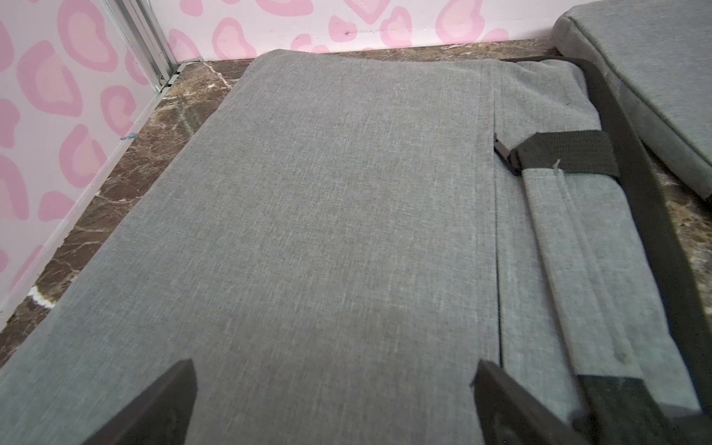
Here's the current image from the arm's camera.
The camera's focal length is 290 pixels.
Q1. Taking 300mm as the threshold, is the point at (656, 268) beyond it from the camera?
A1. No.

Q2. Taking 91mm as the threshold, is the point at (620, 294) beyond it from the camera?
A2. Yes.

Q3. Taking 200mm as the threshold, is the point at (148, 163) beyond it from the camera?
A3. Yes.

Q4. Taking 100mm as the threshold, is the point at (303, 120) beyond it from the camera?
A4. Yes.

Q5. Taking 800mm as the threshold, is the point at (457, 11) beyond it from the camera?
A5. No.

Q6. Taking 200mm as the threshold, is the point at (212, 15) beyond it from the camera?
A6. Yes.

